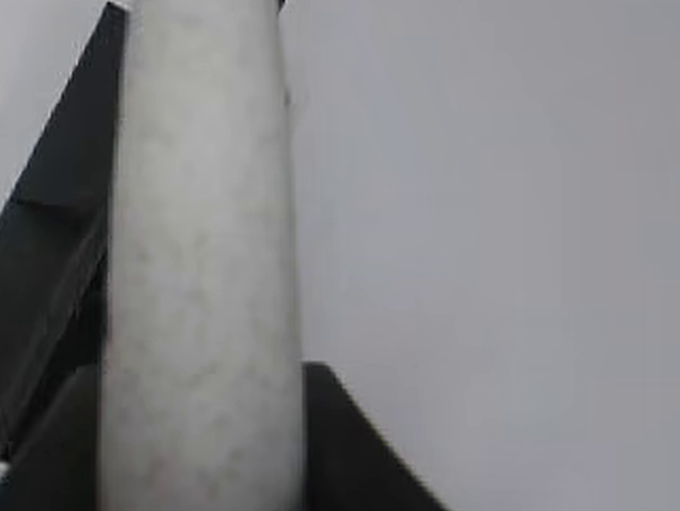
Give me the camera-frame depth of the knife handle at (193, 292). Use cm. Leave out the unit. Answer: 9
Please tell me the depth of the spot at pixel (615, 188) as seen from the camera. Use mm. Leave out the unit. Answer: 443
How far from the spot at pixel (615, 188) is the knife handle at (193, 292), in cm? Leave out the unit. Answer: 37
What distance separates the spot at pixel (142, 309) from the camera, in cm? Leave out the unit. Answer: 9
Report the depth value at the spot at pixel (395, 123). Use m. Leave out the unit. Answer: 0.42
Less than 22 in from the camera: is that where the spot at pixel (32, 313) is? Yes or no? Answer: Yes
